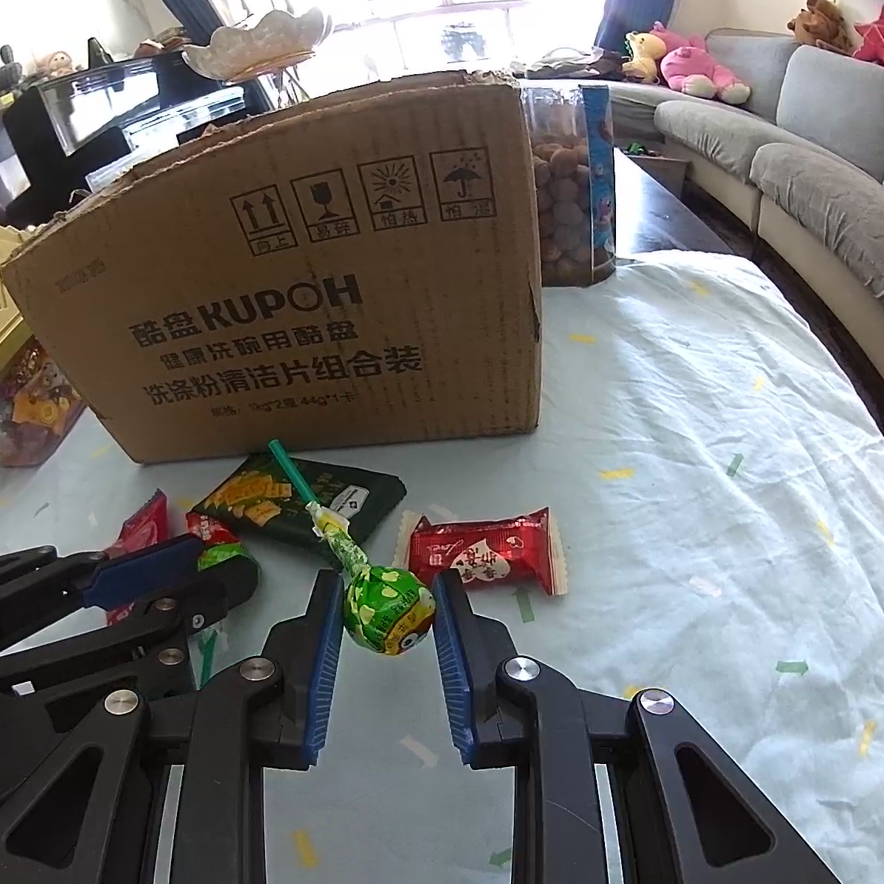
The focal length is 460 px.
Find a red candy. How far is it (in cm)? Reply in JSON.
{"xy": [518, 549], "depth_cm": 14.8}
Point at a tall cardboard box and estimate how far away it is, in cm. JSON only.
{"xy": [325, 272], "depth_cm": 14.3}
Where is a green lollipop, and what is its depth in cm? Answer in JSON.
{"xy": [386, 603], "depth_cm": 10.1}
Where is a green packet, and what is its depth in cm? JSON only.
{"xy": [255, 499], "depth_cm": 18.7}
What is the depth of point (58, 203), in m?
1.21
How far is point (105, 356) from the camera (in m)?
0.18
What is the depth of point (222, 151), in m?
0.11
